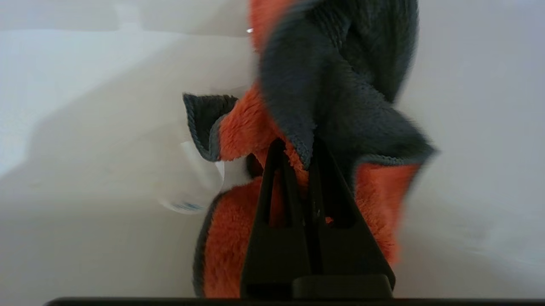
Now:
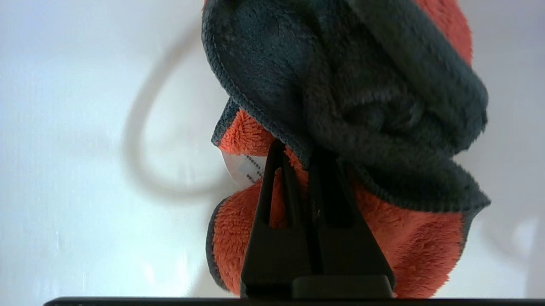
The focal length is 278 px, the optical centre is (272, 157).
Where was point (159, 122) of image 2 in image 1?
out of view
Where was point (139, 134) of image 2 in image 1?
out of view
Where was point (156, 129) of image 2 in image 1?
out of view
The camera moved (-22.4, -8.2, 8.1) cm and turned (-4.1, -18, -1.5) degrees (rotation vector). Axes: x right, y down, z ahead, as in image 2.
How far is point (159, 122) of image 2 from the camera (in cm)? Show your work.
Match in image 1: out of view, so can't triangulate
Depth by eye ≈ 18.1 cm
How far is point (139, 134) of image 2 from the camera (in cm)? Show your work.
Match in image 1: out of view, so can't triangulate
Depth by eye ≈ 18.3 cm
